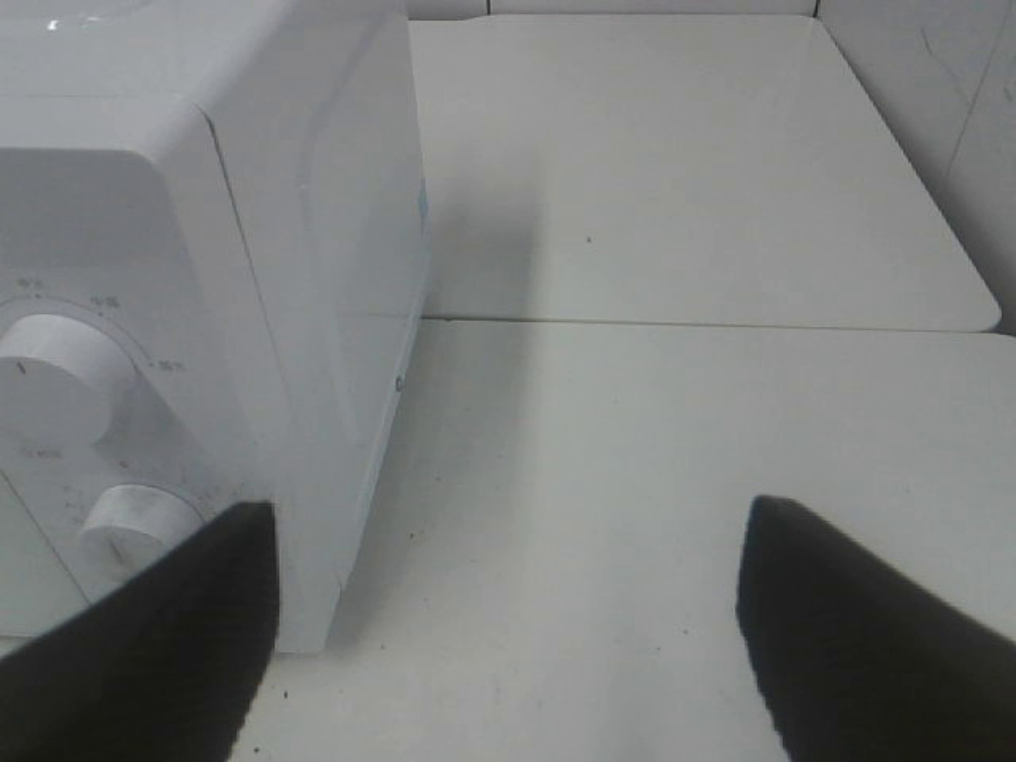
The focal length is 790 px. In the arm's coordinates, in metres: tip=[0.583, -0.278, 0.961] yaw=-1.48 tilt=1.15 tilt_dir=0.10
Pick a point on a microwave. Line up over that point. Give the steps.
Microwave: pixel (192, 318)
Spot straight below the gripper: below the image
Offset right in the image ≈ -0.087 m
Offset up in the image ≈ 0.101 m
Image right, in the arm's axes = (cos(yaw), sin(yaw)) = (cos(-1.48), sin(-1.48)) = (0.091, -0.996)
Image up, in the arm's axes = (-sin(yaw), cos(yaw)) = (0.996, 0.091)
Move = offset right · image right + offset up · image up = -0.087 · (0.091, -0.996) + 0.101 · (0.996, 0.091) = (0.093, 0.096) m
New position = tip + move = (0.583, -0.278) + (0.093, 0.096) = (0.676, -0.182) m
Length of the move = √(0.093² + 0.096²) = 0.134 m
Already lined up (within 0.02 m)? 0.134 ≥ 0.02, so no
